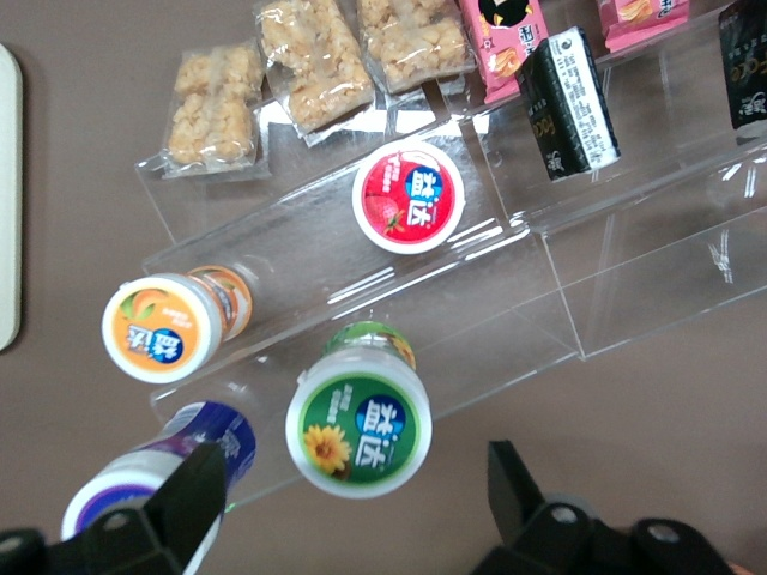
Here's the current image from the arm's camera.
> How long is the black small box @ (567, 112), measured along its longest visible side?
7.2 centimetres.
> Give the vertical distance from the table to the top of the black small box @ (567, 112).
Its top is 14.6 centimetres up.
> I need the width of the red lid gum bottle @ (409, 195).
It measures about 5.4 centimetres.
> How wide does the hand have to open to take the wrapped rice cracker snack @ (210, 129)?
Around 6.1 centimetres, I'd say.
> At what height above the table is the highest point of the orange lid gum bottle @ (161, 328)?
It reaches 17.3 centimetres.
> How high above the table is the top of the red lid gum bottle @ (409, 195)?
Its top is 17.1 centimetres up.
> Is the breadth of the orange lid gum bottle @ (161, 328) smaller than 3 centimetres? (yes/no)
no
